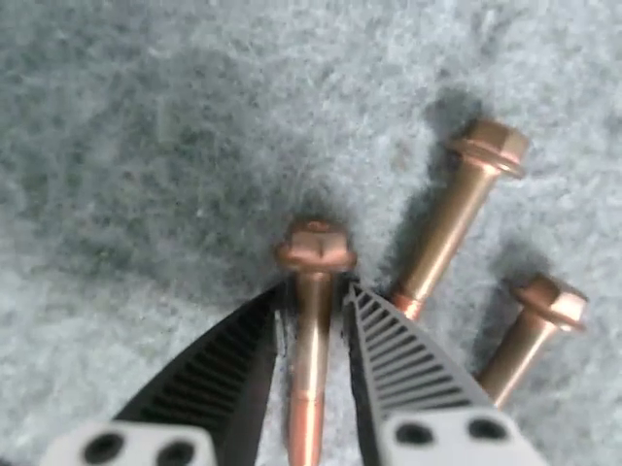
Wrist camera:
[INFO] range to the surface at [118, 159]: 10.9 cm
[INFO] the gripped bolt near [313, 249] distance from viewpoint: 11.0 cm
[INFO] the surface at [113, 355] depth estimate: 12.1 cm
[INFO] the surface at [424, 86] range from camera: 11.4 cm
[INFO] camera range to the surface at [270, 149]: 11.3 cm
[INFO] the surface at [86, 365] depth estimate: 12.1 cm
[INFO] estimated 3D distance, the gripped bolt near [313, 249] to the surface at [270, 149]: 2.8 cm
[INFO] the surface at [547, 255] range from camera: 12.7 cm
